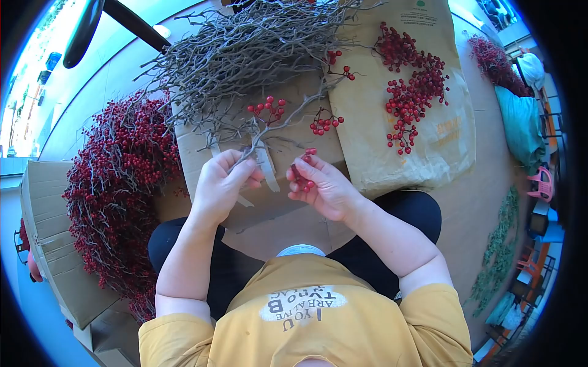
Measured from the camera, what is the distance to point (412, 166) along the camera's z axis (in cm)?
34.9

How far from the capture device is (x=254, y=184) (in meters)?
0.29

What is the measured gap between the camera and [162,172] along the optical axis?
0.62 metres

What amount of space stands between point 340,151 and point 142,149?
0.64 meters

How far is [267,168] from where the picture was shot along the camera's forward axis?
1.152 feet

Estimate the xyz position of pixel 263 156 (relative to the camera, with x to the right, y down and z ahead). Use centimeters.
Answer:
(-3.3, -4.9, 35.1)

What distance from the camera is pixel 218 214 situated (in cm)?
24.5

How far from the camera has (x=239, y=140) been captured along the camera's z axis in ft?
1.15

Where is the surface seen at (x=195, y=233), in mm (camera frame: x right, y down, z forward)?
(-120, 71, 236)

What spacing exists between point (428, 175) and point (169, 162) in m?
0.81

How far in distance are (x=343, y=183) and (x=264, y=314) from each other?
0.23m

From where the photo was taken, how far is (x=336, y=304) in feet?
0.71

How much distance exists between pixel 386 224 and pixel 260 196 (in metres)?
0.35

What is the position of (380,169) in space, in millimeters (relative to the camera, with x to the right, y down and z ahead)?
(200, -26, 343)

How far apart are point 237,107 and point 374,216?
307 mm

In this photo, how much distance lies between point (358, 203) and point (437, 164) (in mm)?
315

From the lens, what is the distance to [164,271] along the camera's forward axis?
25.5 cm

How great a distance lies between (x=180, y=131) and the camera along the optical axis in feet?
1.15
